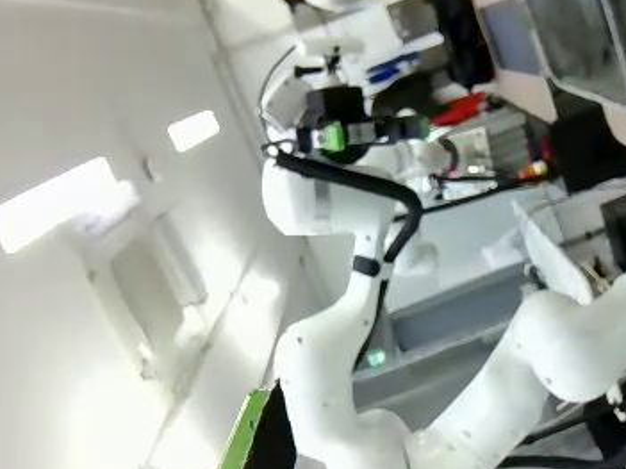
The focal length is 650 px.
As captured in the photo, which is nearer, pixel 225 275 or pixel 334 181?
pixel 334 181

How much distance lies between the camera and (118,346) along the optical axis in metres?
2.689

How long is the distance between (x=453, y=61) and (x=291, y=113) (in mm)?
1807

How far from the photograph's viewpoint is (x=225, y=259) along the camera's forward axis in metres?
4.278

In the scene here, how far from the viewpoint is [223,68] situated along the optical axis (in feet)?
19.465

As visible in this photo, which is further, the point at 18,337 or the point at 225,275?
the point at 225,275

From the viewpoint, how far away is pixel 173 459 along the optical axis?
2.677m

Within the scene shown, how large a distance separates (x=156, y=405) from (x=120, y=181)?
117.6cm

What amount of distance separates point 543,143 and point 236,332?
2.455 meters

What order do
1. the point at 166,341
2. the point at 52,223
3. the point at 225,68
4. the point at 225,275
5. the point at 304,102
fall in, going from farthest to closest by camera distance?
the point at 225,68
the point at 225,275
the point at 166,341
the point at 52,223
the point at 304,102

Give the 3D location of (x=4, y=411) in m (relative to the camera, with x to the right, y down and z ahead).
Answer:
(-0.998, 0.555, 1.890)

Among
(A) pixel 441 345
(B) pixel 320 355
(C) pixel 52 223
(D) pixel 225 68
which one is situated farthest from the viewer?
(D) pixel 225 68

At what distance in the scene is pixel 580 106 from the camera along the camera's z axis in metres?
1.775

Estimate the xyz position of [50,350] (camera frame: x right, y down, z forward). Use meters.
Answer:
(-0.967, 0.419, 2.254)

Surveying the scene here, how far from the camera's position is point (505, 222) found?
2.857 metres

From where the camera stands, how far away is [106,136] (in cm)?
331.4

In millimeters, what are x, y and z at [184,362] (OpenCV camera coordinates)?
(-645, 631, 3180)

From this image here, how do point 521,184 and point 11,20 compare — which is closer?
point 521,184

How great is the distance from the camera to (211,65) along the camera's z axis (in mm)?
5663

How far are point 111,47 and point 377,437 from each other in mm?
3447

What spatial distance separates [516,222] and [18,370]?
2.108m

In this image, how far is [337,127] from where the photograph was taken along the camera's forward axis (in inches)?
27.05

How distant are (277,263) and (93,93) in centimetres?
227.5
